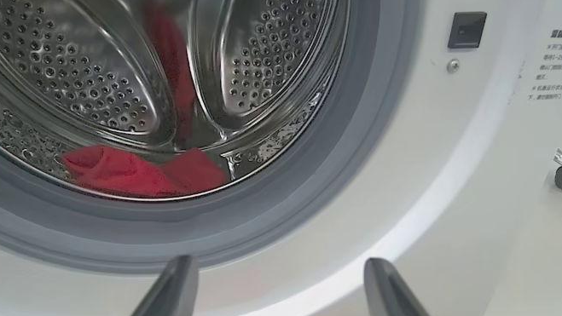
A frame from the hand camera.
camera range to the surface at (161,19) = 55 cm
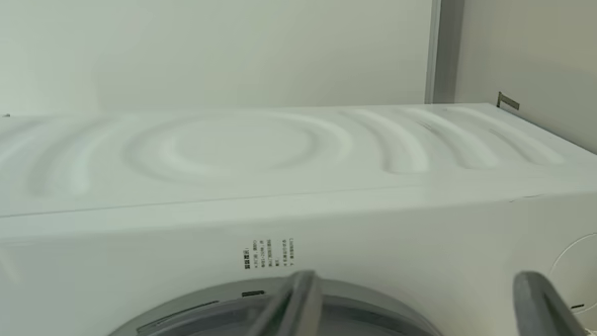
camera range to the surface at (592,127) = 61 cm
